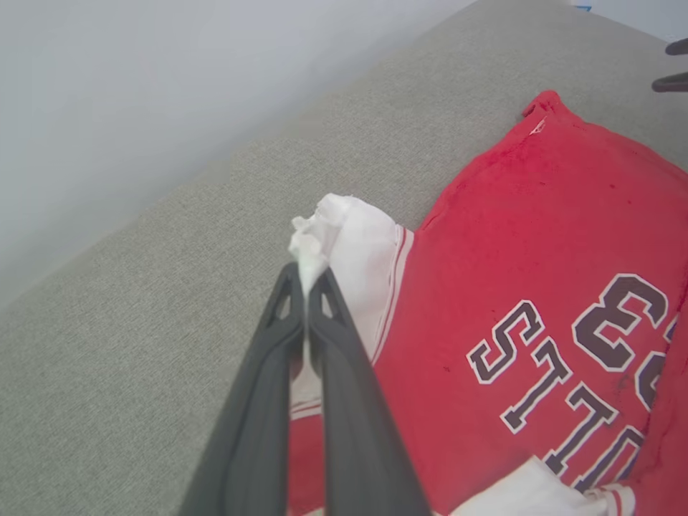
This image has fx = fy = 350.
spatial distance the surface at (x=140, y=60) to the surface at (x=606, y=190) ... 19.6 inches
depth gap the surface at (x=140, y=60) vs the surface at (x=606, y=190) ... 2.5 inches
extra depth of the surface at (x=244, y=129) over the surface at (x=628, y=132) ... 7.4 inches
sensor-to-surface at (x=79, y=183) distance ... 16.3 inches
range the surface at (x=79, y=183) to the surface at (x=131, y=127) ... 3.8 inches
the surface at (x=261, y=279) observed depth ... 11.0 inches
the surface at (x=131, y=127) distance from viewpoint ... 16.4 inches
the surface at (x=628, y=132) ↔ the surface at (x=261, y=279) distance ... 15.3 inches
